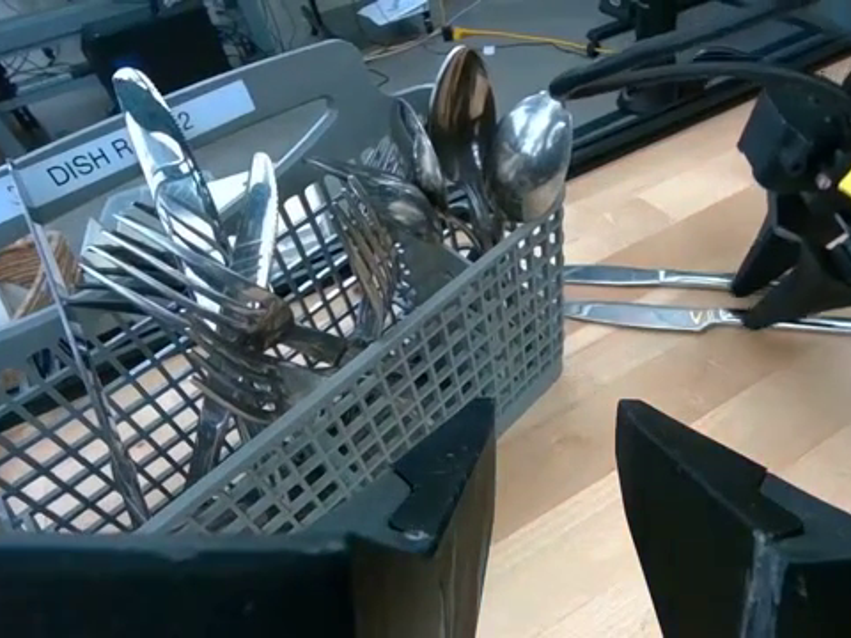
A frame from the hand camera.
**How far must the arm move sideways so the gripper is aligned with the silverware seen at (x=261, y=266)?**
Left by 9.2 centimetres.

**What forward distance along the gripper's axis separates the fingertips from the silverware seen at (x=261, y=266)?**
10.6 centimetres.

